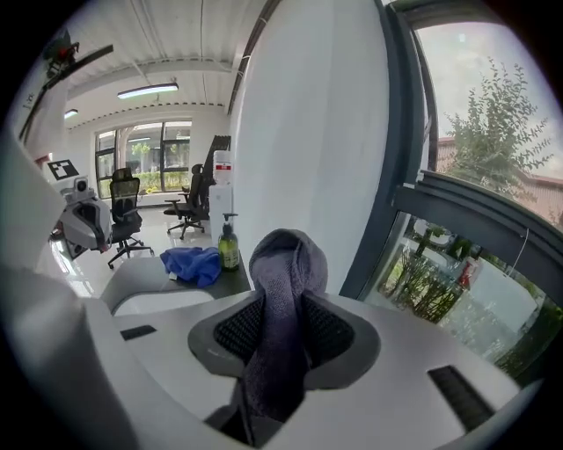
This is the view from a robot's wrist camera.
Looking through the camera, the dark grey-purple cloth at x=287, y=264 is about 108 mm away.
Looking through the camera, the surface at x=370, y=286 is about 518 mm away.
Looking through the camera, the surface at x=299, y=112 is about 246 mm away.
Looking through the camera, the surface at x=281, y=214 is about 360 mm away.
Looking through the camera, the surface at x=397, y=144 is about 255 mm away.
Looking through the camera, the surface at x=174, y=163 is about 2948 mm away.
